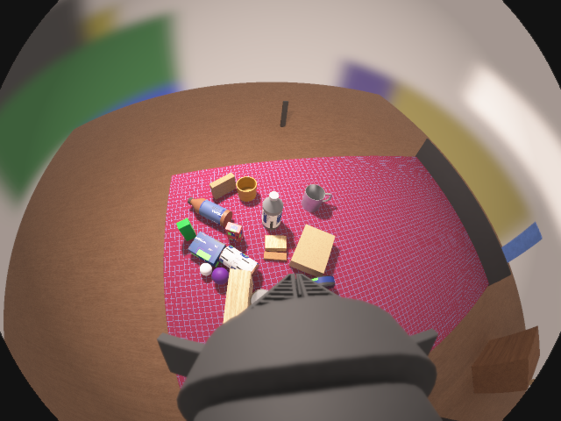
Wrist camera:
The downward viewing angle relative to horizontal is 55 degrees.
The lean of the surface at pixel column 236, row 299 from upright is 90 degrees.
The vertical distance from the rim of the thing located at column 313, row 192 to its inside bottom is 79 mm.
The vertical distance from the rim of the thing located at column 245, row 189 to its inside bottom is 58 mm.
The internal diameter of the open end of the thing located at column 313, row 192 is 79 mm.
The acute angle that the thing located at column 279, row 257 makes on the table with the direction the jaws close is 1 degree.
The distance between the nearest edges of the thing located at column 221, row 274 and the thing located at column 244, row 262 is 10 mm.
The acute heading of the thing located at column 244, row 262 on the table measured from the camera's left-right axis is 31 degrees.
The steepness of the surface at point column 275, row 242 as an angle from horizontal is 0 degrees.
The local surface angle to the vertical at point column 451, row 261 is 90 degrees.
